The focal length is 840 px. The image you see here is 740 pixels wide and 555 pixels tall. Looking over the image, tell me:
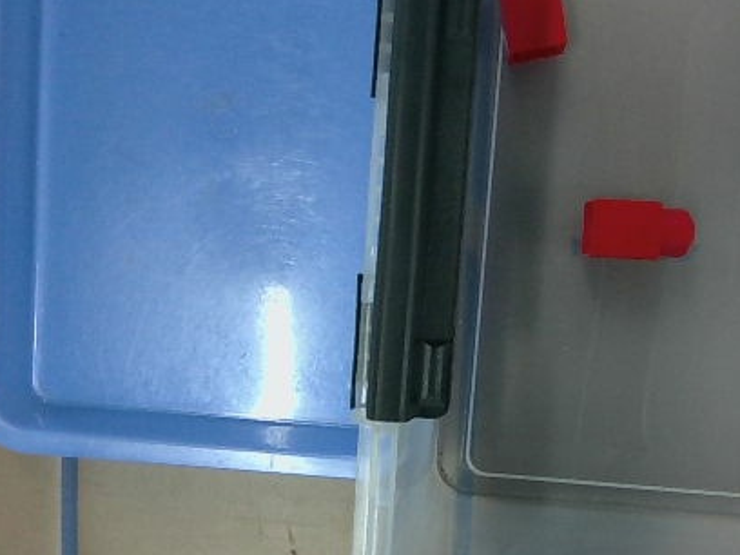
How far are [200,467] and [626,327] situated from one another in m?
0.259

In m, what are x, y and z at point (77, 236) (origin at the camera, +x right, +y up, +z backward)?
(-0.171, 0.024, -0.512)

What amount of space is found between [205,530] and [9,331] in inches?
6.41

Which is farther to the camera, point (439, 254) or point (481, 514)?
point (481, 514)

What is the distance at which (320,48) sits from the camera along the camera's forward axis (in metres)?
0.492

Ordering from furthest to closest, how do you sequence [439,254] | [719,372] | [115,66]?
[115,66] > [719,372] > [439,254]

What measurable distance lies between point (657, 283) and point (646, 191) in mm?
54

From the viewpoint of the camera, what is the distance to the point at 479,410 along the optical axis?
0.488 m

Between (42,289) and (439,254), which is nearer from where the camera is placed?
(439,254)

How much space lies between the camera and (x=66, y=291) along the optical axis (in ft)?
1.689

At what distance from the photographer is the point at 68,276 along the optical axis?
1.687 feet

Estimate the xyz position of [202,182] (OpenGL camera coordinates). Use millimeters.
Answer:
(-97, 55, -503)

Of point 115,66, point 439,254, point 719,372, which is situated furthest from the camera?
point 115,66

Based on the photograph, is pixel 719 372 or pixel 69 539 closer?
pixel 719 372

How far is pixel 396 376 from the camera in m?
0.317

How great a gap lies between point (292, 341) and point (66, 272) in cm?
13.9

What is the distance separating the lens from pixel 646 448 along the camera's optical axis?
0.478 m

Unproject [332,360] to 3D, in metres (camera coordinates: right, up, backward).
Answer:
(-0.022, -0.049, -0.500)

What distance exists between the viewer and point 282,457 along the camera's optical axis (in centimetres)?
48.2

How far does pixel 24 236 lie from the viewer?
1.665 feet

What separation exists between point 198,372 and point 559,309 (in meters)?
0.217

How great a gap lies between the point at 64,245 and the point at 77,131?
67 mm

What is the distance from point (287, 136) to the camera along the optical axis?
19.54 inches
